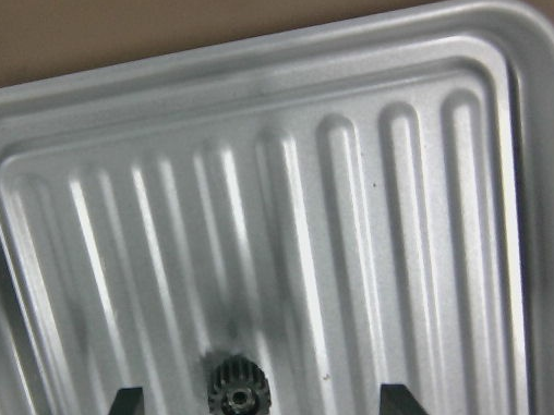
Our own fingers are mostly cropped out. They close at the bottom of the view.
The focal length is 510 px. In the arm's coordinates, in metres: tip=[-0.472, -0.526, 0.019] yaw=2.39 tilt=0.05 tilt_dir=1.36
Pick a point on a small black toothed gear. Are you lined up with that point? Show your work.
Small black toothed gear: at (238, 387)
Where the gripper would land: (256, 390)
Gap right in the image ≈ -0.006 m
Gap up in the image ≈ 0.002 m
Image right, in the arm's axes = (cos(yaw), sin(yaw)) = (cos(2.39), sin(2.39)) = (-0.731, 0.683)
Image up, in the arm's axes = (-sin(yaw), cos(yaw)) = (-0.683, -0.731)
Move = gap right · image right + gap up · image up = -0.006 · (-0.731, 0.683) + 0.002 · (-0.683, -0.731) = (0.003, -0.006) m
Target = tip + move = (-0.472, -0.526) + (0.003, -0.006) = (-0.469, -0.532) m
Length of the move = √(0.003² + (-0.006)²) = 0.007 m
Lined up (within 0.02 m)? 0.007 < 0.02, so yes
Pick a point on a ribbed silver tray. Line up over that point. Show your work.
Ribbed silver tray: at (291, 202)
Where the gripper would land: (256, 390)
Gap right in the image ≈ 0.013 m
Gap up in the image ≈ 0.063 m
Image right, in the arm's axes = (cos(yaw), sin(yaw)) = (cos(2.39), sin(2.39)) = (-0.731, 0.683)
Image up, in the arm's axes = (-sin(yaw), cos(yaw)) = (-0.683, -0.731)
Move = gap right · image right + gap up · image up = 0.013 · (-0.731, 0.683) + 0.063 · (-0.683, -0.731) = (-0.053, -0.037) m
Target = tip + move = (-0.472, -0.526) + (-0.053, -0.037) = (-0.525, -0.563) m
Length of the move = √((-0.053)² + (-0.037)²) = 0.065 m
Lined up to begin with (within 0.02 m)? 0.065 ≥ 0.02, so no
